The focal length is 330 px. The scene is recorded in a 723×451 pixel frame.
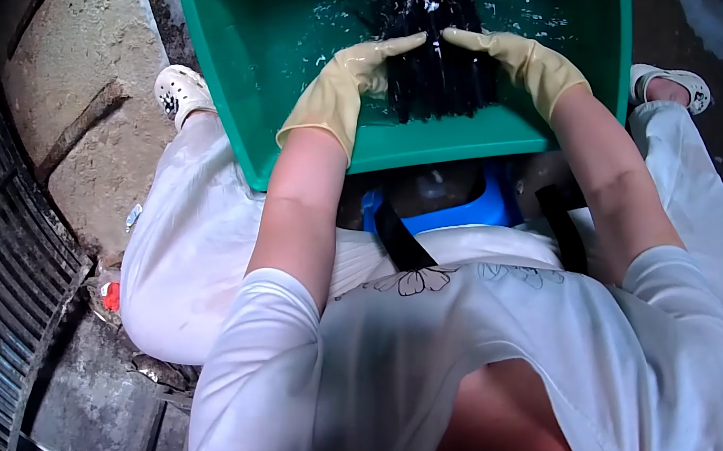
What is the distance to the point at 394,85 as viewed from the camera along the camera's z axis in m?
0.423

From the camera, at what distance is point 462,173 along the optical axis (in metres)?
0.632

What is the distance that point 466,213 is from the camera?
21.10 inches

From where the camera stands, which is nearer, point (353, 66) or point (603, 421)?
point (603, 421)

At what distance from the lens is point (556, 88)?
30.6 cm

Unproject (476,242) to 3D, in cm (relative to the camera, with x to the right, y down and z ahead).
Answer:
(11.8, 1.6, 31.7)

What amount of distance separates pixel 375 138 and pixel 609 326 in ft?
1.211

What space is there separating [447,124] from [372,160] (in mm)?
124

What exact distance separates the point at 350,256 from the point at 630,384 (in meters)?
0.319

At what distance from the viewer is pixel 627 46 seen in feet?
0.798

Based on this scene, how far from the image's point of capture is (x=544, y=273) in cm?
22.8

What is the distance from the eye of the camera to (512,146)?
1.193 feet

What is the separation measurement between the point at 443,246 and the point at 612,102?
0.295 meters

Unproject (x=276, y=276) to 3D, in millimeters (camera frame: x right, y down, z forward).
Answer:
(-66, 38, 242)

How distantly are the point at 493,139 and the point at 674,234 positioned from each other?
0.247 m

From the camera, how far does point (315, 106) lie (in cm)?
36.1

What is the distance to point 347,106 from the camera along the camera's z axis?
38.3cm

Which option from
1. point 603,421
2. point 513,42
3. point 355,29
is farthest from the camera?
point 355,29

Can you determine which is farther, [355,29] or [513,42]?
[355,29]

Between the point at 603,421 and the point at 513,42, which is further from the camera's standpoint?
the point at 513,42

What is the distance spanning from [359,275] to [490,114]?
0.951 feet

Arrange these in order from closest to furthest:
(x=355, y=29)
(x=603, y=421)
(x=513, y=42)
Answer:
(x=603, y=421), (x=513, y=42), (x=355, y=29)

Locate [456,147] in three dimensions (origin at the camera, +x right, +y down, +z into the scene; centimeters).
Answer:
(11.6, -9.9, 38.4)
